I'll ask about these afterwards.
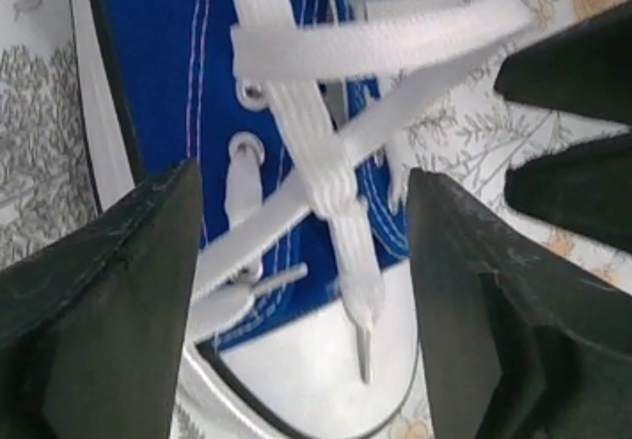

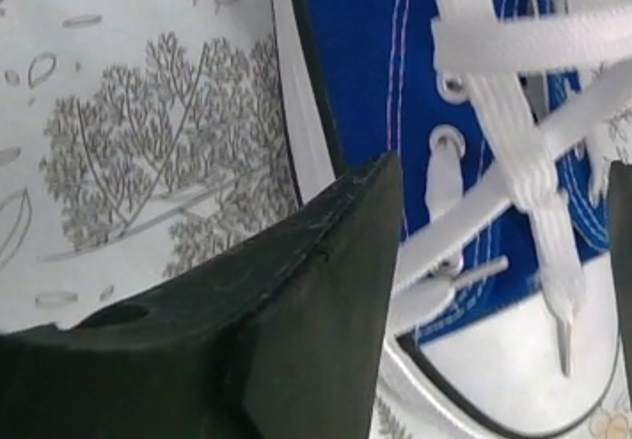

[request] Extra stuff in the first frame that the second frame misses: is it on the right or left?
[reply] right
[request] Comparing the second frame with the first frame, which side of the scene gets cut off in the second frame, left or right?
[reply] right
